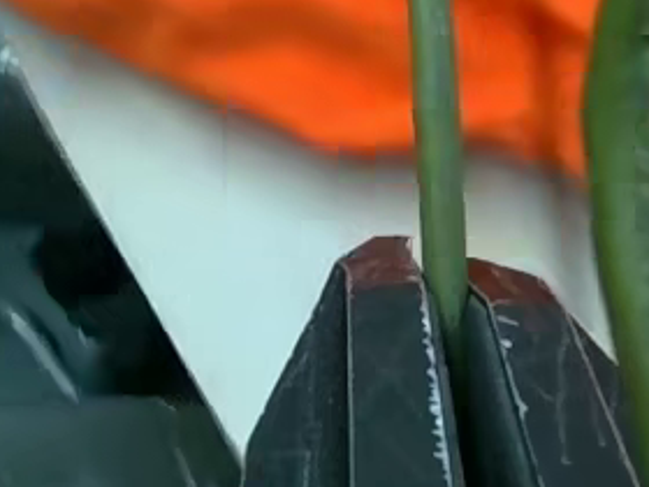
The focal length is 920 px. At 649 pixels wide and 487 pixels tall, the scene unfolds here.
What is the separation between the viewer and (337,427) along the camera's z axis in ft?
0.217

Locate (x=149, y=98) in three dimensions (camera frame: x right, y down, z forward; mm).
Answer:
(-32, -27, 172)

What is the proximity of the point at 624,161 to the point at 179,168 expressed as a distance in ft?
0.374

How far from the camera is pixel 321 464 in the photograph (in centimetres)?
6.4

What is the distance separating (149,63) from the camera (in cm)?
15.6

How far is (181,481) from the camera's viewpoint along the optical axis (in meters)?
0.386

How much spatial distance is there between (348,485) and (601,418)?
18 mm

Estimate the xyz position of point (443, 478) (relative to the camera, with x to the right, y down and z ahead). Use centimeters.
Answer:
(0.8, 1.5, 6.1)

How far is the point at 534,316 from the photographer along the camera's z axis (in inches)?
2.82

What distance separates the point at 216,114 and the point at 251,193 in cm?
1.7

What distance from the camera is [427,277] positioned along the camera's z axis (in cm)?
8.1

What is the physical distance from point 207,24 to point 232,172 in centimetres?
2.8

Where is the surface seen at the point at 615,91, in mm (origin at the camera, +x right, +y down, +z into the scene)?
(21, -11, 64)

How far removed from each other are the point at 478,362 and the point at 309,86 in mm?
83

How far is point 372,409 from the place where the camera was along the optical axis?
65 millimetres

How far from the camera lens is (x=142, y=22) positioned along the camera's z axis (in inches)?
6.00

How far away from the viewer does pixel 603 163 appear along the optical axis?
0.213ft
